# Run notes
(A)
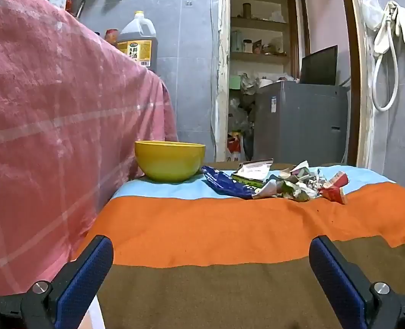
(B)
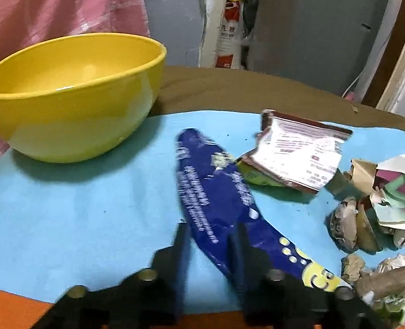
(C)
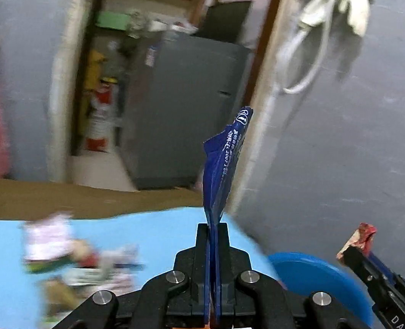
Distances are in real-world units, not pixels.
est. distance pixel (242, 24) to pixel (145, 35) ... 20.9 inches
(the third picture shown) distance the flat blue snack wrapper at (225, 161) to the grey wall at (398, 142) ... 26.2 inches
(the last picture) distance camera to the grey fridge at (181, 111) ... 44.8 inches
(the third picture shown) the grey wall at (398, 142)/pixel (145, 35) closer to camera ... the grey wall at (398, 142)
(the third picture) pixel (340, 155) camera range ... 26.9 inches
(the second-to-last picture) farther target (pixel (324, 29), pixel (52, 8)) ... pixel (324, 29)
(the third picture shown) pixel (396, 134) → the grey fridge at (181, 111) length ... 36.9 inches
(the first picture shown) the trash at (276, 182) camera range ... 12.9 inches
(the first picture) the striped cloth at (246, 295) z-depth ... 5.9 inches
